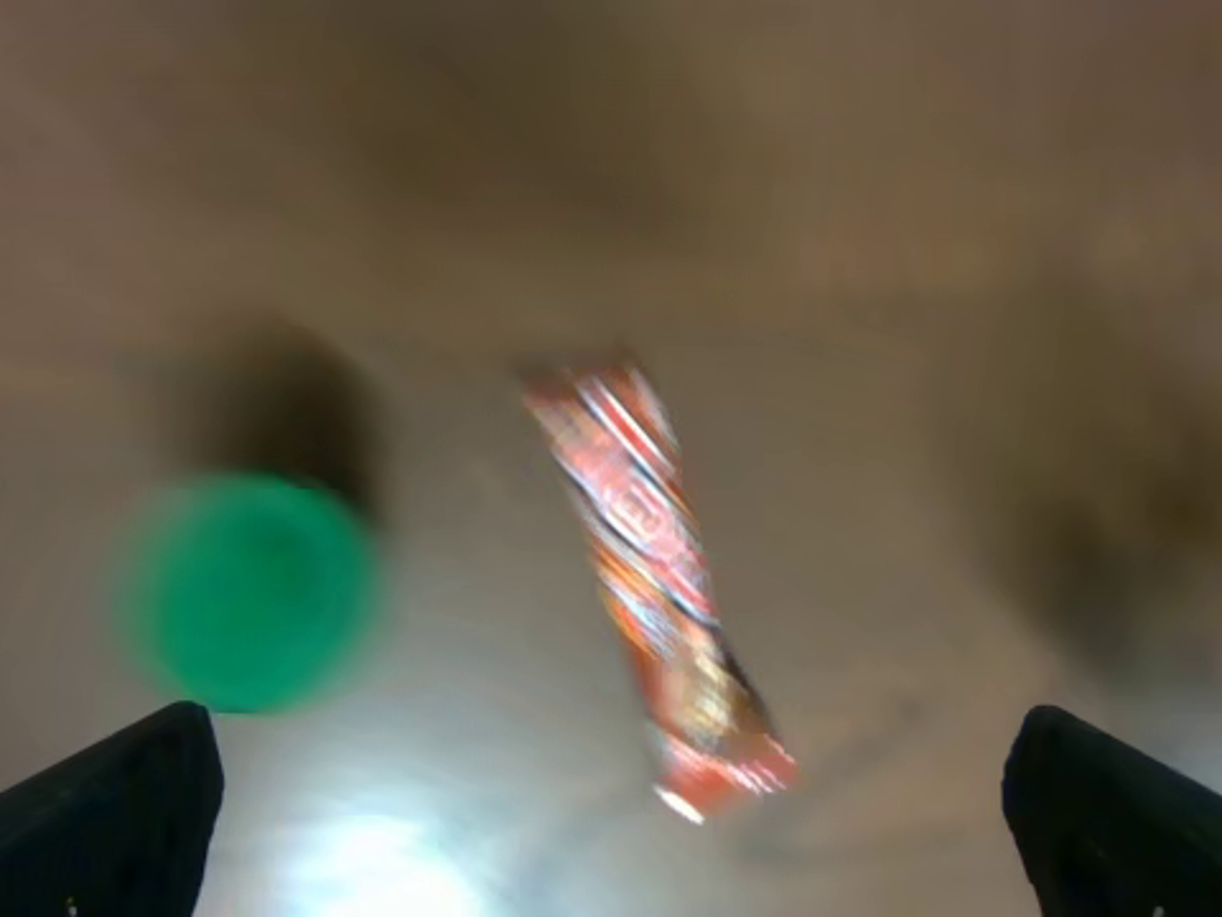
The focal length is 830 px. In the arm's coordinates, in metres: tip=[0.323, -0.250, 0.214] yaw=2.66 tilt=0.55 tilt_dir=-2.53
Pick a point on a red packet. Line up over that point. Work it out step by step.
Red packet: pixel (721, 760)
Spot straight below the gripper: (441, 565)
Gap right in the image ≈ 0.113 m
Gap up in the image ≈ -0.081 m
Image right, in the arm's axes = (cos(yaw), sin(yaw)) = (cos(2.66), sin(2.66)) = (-0.886, 0.463)
Image up, in the arm's axes = (-sin(yaw), cos(yaw)) = (-0.463, -0.886)
Move = gap right × image right + gap up × image up = 0.113 × (-0.886, 0.463) + (-0.081) × (-0.463, -0.886) = (-0.063, 0.124) m
Target = tip + move = (0.323, -0.250) + (-0.063, 0.124) = (0.260, -0.126) m
Length of the move = √((-0.063)² + 0.124²) = 0.139 m
Lined up before the move (within 0.02 m)? 0.139 ≥ 0.02, so no
